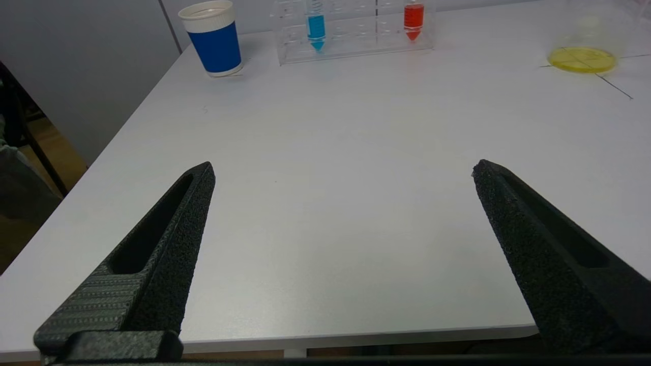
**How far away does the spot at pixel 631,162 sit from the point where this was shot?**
27.9 centimeters.

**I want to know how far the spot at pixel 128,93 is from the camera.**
It's 81.5 centimeters away.

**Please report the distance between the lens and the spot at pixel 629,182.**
Approximately 26.3 centimeters.

